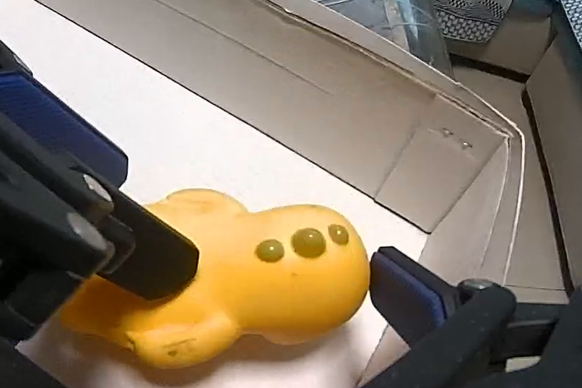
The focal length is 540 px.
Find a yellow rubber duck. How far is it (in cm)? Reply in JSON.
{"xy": [286, 276], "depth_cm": 12.4}
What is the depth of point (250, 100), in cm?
22.9
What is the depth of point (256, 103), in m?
0.23
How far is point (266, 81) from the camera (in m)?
0.22
